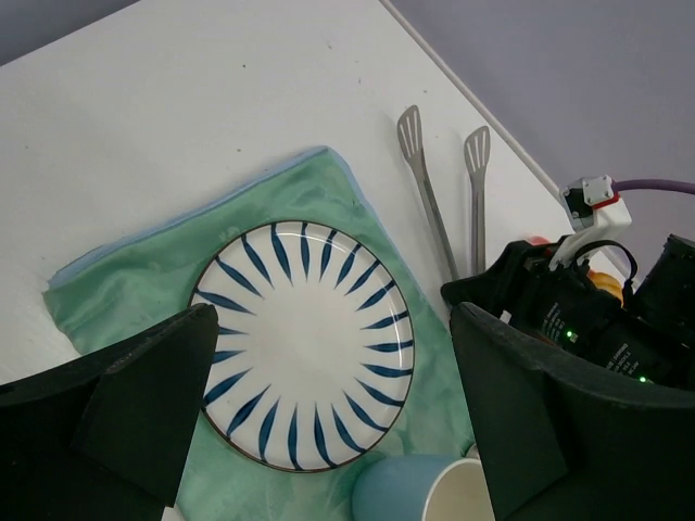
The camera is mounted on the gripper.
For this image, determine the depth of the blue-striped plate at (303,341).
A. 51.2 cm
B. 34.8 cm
B
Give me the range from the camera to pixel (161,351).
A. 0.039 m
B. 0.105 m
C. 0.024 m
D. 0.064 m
B
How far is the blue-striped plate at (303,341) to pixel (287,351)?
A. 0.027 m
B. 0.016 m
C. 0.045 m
B
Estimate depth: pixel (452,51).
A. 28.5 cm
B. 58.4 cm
B
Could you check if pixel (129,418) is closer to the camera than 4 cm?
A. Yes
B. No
B
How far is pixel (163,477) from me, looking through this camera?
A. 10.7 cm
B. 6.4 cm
A
